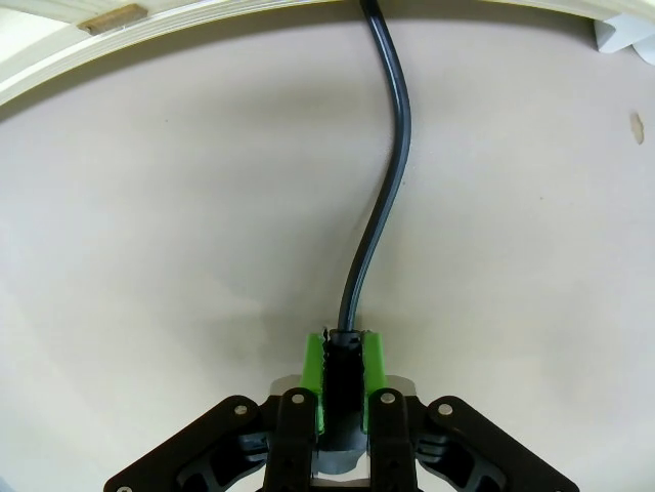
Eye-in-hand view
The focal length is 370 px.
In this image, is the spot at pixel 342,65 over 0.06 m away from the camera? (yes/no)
yes
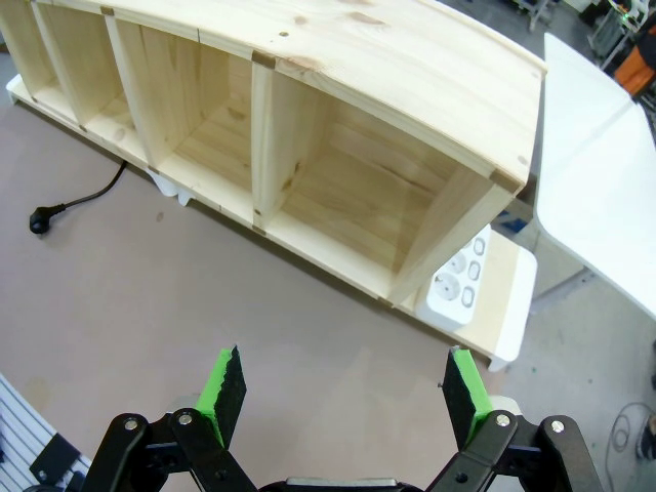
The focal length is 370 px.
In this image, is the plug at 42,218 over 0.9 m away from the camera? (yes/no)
no
